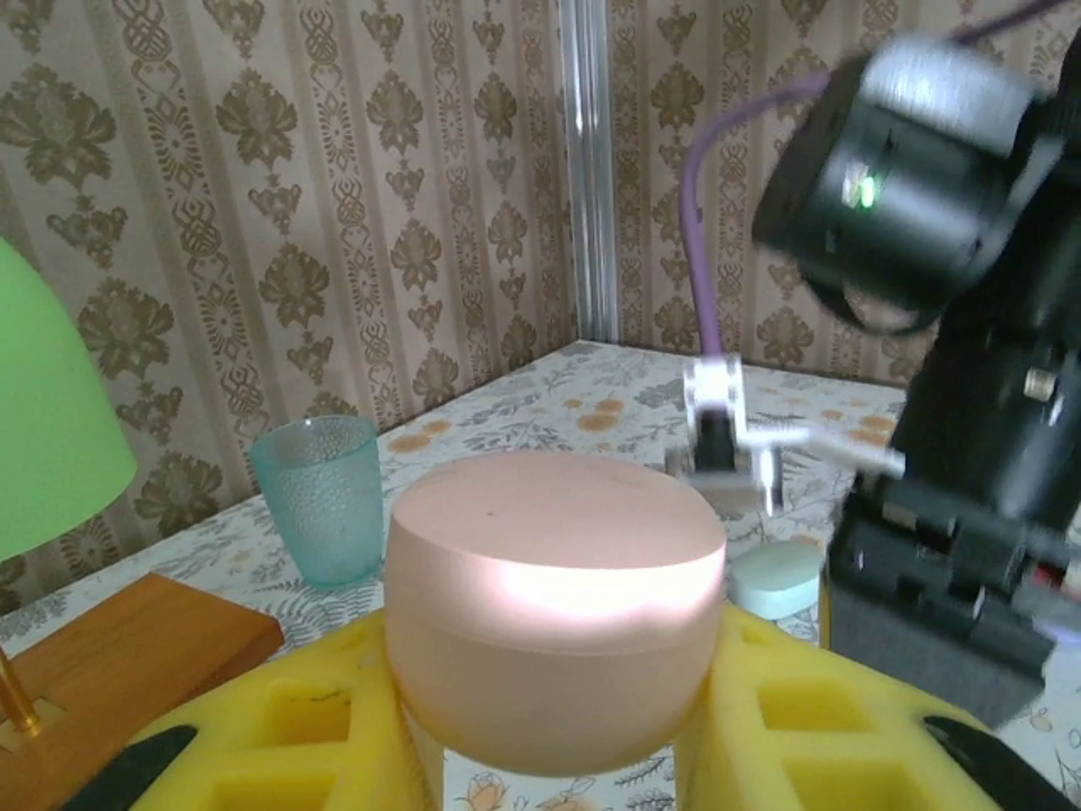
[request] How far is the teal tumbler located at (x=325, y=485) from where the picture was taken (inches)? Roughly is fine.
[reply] about 15 in
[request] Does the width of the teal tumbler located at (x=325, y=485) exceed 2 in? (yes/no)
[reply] yes
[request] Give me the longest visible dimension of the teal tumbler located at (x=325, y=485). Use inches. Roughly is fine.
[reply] about 4 in
